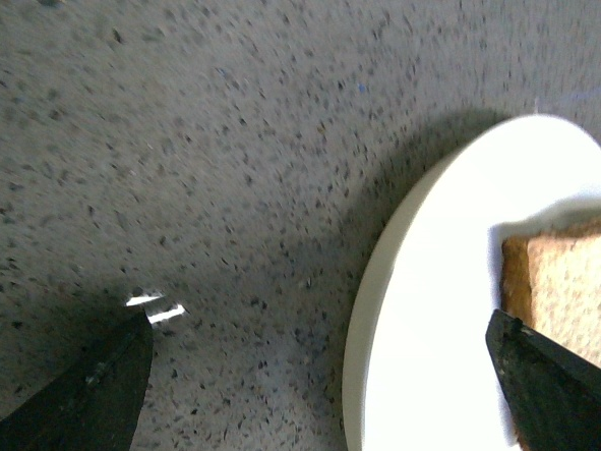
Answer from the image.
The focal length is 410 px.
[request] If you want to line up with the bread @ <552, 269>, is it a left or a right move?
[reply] Right!
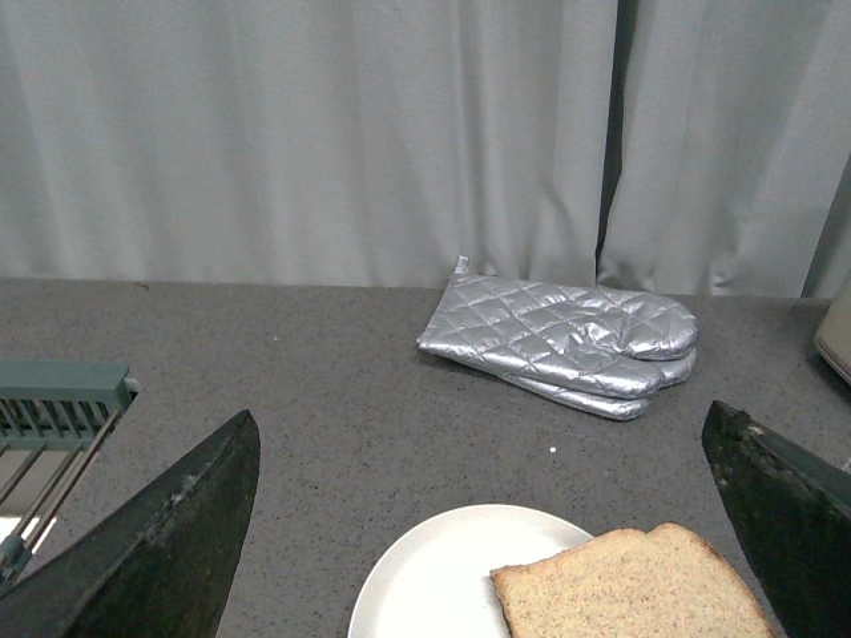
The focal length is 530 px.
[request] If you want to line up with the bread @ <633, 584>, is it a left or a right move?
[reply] Right!
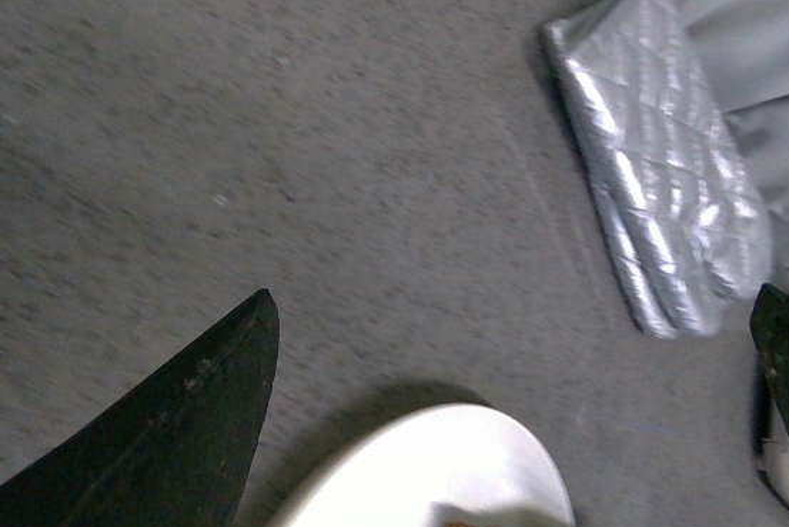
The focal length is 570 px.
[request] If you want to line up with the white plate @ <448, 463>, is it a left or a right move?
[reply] Left!
